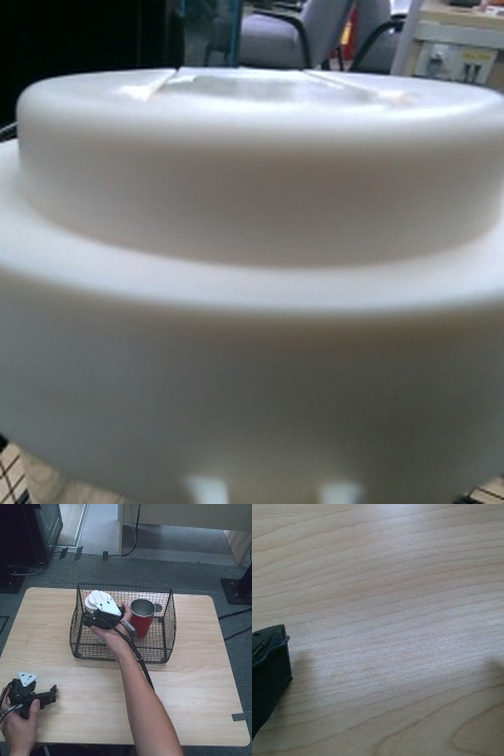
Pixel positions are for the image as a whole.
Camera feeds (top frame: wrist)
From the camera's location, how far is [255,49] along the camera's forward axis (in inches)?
118.81

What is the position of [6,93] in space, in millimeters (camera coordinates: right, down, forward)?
(-663, -432, 1158)

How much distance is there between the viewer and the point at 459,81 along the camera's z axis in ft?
4.065

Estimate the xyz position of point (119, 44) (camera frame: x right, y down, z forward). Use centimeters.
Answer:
(-33.4, -51.8, 110.4)

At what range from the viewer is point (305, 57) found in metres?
2.987

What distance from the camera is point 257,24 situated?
2.939 meters

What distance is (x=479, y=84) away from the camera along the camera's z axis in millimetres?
1236

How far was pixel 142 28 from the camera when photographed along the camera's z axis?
1083 mm

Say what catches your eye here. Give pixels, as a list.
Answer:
- white lid (270,273)

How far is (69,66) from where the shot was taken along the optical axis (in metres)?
1.170

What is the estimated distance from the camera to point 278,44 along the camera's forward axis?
2970mm
